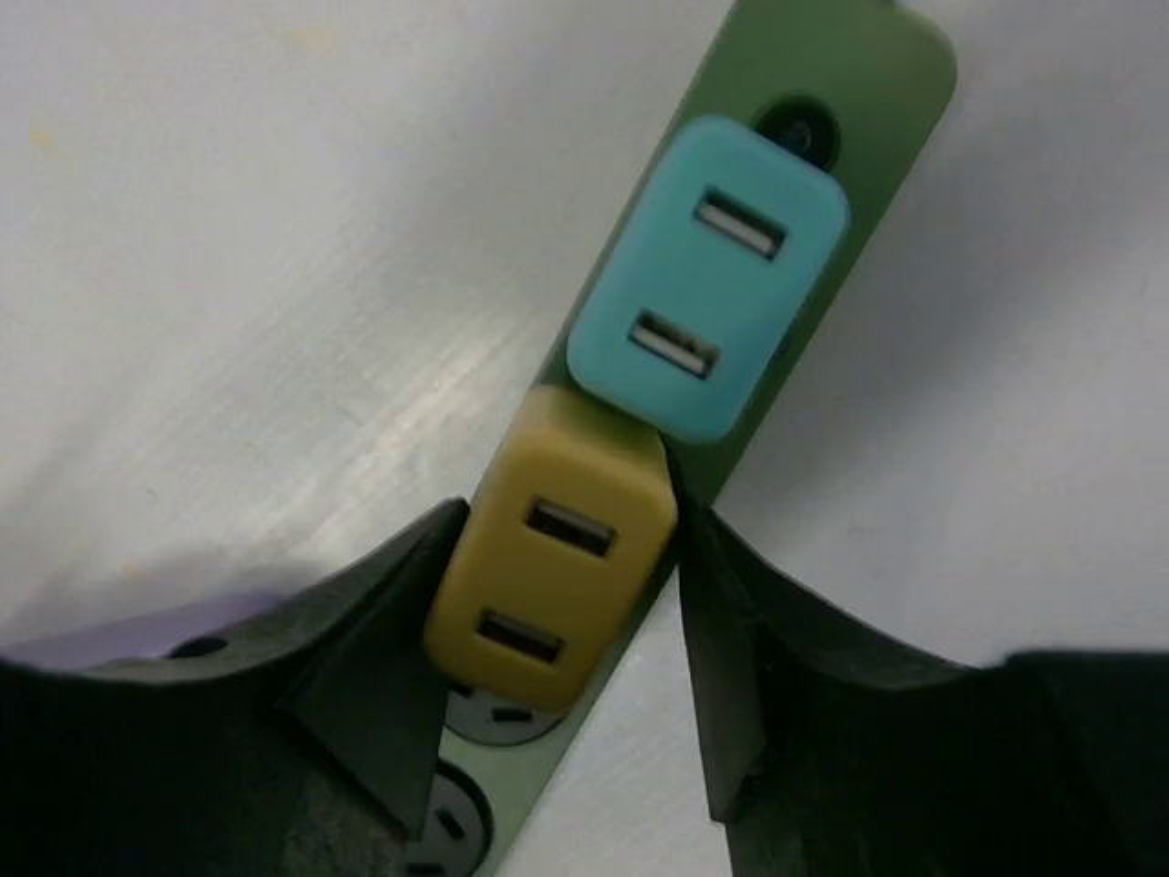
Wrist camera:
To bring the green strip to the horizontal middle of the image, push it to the left.
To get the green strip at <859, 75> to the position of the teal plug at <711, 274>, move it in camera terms 3 cm to the left, 5 cm down and 4 cm back.
